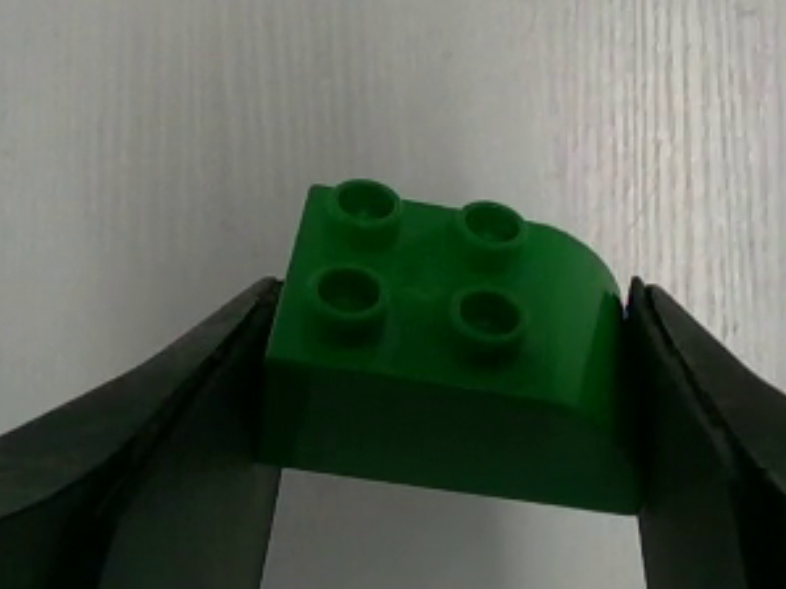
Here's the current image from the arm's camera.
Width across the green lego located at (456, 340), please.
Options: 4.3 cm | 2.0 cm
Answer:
4.3 cm
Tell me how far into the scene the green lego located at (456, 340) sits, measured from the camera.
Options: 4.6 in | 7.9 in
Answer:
4.6 in
